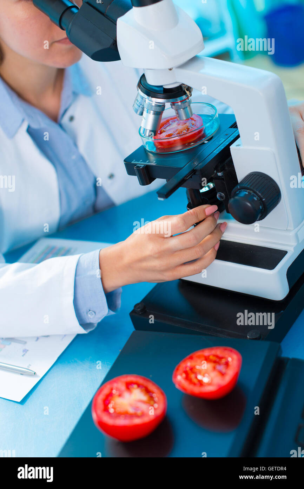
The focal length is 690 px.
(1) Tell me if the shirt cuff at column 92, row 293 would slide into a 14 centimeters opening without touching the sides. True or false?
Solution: True
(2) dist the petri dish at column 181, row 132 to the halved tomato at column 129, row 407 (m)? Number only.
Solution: 0.327
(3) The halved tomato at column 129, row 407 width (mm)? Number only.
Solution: 75
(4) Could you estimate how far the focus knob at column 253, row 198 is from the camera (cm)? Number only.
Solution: 74.4
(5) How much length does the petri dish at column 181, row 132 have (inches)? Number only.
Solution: 3.7
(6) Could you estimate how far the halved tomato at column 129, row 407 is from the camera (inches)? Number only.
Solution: 27.1
